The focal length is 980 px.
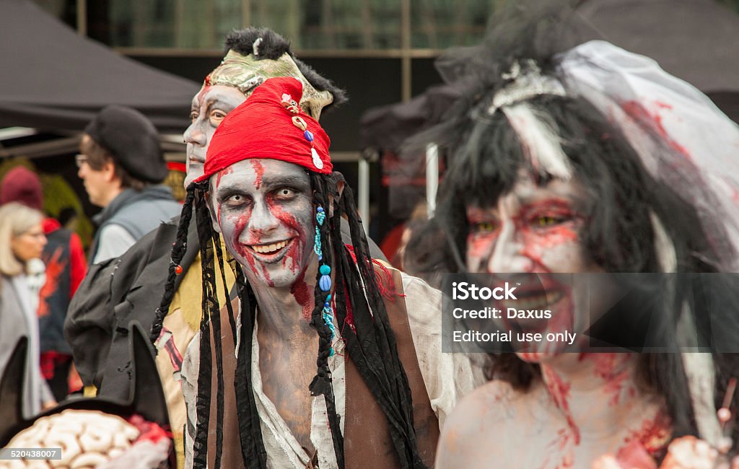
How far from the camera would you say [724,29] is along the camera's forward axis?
2301 mm

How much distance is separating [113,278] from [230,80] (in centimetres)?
98

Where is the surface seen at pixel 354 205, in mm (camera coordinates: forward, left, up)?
(2514, 38, 73)

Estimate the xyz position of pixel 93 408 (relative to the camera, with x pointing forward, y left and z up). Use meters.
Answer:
(2.50, 0.71, -0.45)

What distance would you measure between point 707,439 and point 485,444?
397mm

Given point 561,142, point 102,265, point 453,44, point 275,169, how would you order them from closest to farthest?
point 561,142 → point 275,169 → point 102,265 → point 453,44

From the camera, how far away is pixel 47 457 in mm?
2438

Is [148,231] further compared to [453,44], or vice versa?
[453,44]

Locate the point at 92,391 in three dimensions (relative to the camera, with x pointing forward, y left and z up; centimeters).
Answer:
(371, 105, -60)

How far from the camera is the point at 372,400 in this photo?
2.41m

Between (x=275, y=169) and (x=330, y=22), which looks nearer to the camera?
(x=275, y=169)

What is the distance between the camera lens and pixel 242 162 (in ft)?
7.66

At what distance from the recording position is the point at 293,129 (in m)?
2.37

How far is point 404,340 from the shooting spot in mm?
2479

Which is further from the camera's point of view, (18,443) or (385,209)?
(385,209)

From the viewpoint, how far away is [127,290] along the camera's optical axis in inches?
142

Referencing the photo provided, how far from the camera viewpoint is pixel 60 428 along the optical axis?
2.46 meters

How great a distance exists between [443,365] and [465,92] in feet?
2.79

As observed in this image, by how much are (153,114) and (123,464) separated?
14.4 ft

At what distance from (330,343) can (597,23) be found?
1.02 meters

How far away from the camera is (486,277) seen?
68.9 inches

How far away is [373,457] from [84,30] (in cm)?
875

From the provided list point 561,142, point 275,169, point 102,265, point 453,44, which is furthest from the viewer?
point 453,44
